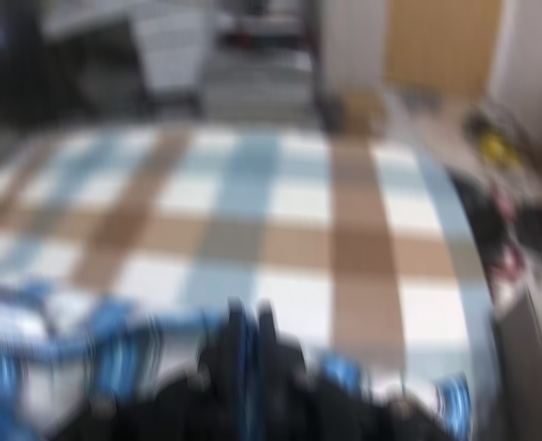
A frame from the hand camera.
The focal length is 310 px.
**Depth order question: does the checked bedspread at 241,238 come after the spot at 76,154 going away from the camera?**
No

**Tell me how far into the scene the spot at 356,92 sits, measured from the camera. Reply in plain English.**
That's 118.8 cm.

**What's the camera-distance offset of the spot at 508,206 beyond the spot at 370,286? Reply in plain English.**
Estimated 58.2 cm.

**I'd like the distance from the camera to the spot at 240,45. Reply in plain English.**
I'd estimate 108.3 cm.

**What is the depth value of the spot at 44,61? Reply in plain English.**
It's 124.7 cm away.

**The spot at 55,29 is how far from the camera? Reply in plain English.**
About 111.4 cm.

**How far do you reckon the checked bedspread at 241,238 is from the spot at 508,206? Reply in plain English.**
~99.9 cm

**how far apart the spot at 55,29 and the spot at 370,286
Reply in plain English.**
185.3 cm or so.

